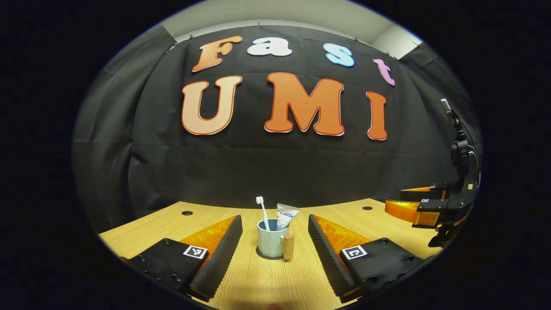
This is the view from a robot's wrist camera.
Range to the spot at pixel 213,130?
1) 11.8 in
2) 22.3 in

2

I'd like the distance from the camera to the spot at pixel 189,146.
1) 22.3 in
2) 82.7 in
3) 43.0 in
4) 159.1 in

1

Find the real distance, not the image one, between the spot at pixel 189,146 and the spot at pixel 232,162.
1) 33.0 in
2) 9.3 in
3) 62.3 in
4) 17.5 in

2

